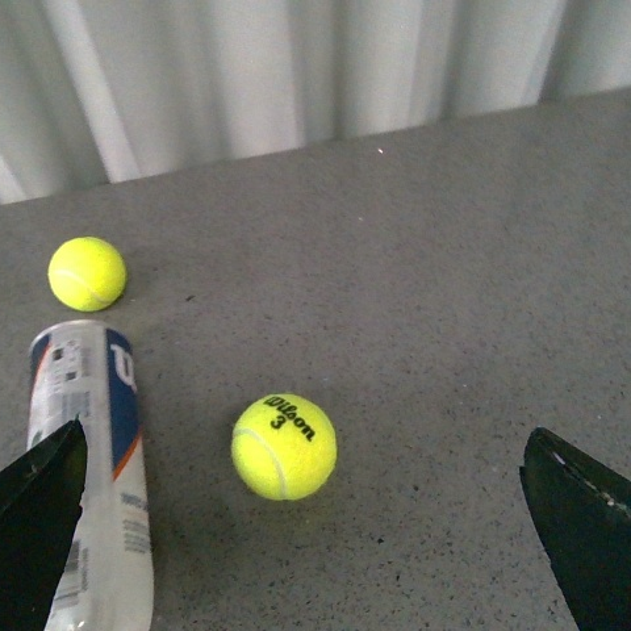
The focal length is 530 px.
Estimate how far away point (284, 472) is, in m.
0.302
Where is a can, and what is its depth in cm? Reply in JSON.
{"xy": [82, 360], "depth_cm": 35.4}
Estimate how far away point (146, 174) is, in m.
0.641
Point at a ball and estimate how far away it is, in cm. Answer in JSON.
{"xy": [283, 437], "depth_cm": 31.0}
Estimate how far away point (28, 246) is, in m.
0.568
